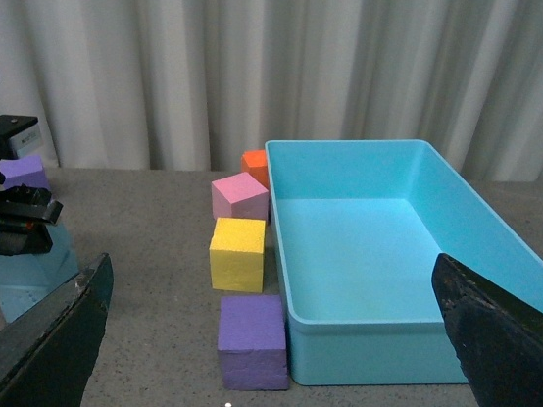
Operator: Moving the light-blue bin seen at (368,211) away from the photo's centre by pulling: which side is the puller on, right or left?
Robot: Right
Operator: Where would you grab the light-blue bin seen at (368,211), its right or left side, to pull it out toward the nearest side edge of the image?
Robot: Right
